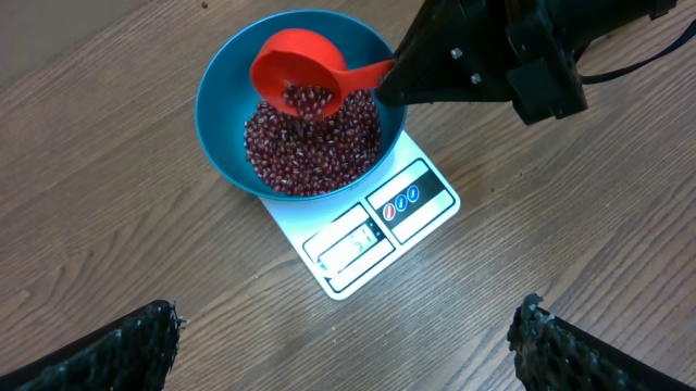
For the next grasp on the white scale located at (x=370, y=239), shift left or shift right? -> right
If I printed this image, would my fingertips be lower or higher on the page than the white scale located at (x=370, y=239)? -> lower
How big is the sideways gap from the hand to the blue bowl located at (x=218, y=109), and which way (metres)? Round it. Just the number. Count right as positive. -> -0.11
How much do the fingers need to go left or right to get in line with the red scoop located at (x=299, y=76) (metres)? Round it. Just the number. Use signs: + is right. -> -0.03
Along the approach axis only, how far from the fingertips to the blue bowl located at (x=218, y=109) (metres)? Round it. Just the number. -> 0.23
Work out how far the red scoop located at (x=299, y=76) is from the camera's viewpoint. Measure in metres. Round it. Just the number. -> 0.24
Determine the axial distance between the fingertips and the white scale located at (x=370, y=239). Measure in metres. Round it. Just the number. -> 0.21
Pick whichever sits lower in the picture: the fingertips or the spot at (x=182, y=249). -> the fingertips
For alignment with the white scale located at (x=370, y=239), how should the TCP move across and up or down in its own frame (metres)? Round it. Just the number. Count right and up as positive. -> 0.02, -0.11
